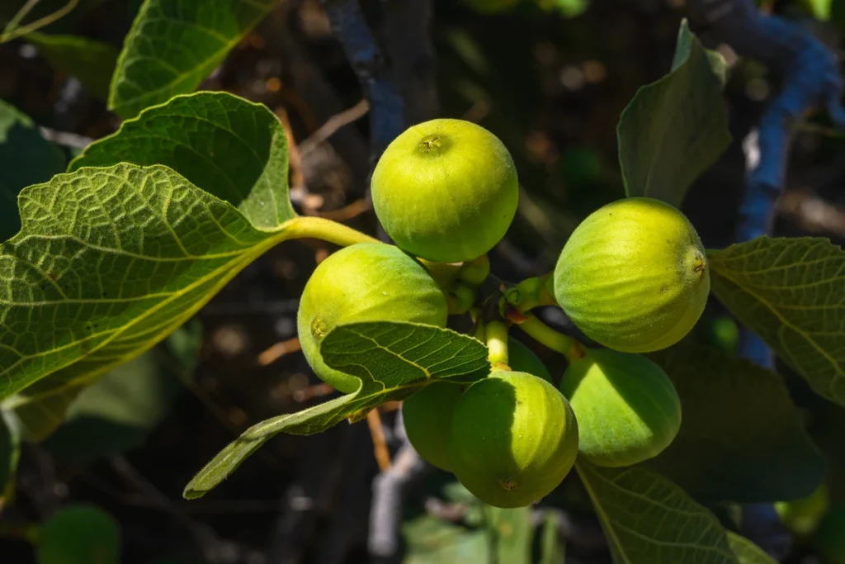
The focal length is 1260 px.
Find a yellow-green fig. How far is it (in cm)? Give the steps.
Position in the image: (633, 276)
Opposite edges: (594, 340), (673, 208)
Size in pixels = sqrt((673 - 594)^2 + (340 - 208)^2) = 154 px
Actual size: about 4.0 cm
Distance from the camera = focal length * actual size / size in pixels = 1260 * 4.0 / 154 = 32.7 cm
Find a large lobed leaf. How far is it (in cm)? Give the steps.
Position in the image: (379, 375)
Opposite edges: (183, 494), (460, 334)
Size in pixels = sqrt((460 - 183)^2 + (494 - 334)^2) = 320 px
Actual size: about 8.0 cm
Distance from the camera = focal length * actual size / size in pixels = 1260 * 8.0 / 320 = 31.5 cm
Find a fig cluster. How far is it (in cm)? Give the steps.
Position in the image: (520, 393)
Opposite edges: (371, 190), (678, 427)
Size in pixels = sqrt((678 - 371)^2 + (427 - 190)^2) = 388 px
Actual size: about 10.2 cm
Distance from the camera = focal length * actual size / size in pixels = 1260 * 10.2 / 388 = 33.1 cm
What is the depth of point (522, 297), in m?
0.370
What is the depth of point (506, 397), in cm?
31.9
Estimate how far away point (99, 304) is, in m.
0.355
